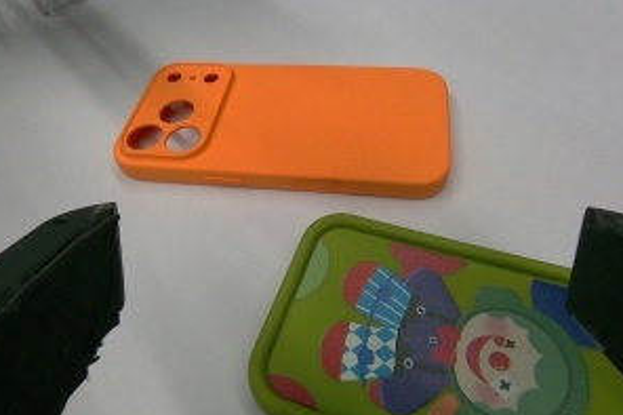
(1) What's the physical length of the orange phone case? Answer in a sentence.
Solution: It's about 15.0 centimeters long.
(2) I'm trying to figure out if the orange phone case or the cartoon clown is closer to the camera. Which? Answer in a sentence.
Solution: The cartoon clown is in front.
